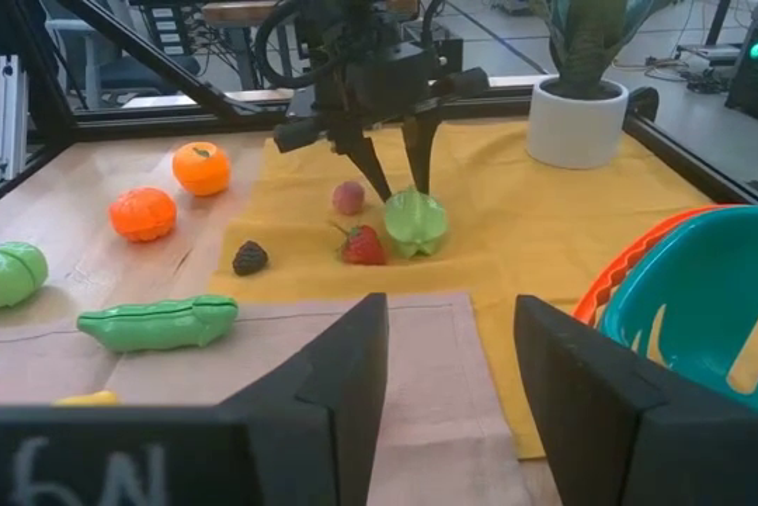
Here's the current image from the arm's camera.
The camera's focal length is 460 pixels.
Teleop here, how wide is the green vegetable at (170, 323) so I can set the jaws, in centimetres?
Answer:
2.9 cm
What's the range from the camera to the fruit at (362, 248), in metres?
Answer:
0.353 m
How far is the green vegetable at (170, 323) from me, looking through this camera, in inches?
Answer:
11.1 in
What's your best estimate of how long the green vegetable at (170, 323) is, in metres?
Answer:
0.088 m
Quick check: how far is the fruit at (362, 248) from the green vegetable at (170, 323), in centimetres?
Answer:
14.1 cm
